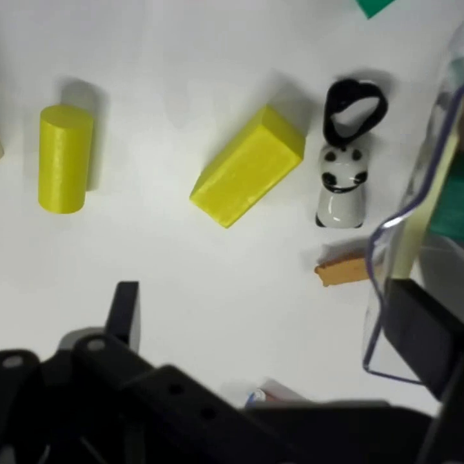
Is the breadth of the yellow cylinder smaller than 1.5 centimeters?
Answer: No
Give me the direct distance from the yellow cylinder at (64, 159) to the yellow block at (248, 167). Use cm.
Answer: About 10.8 centimeters
What size is the yellow cylinder along its longest edge (cm)?
Answer: About 6.8 centimeters
Depth reading at the yellow block (cm)?
Answer: About 24.9 centimeters
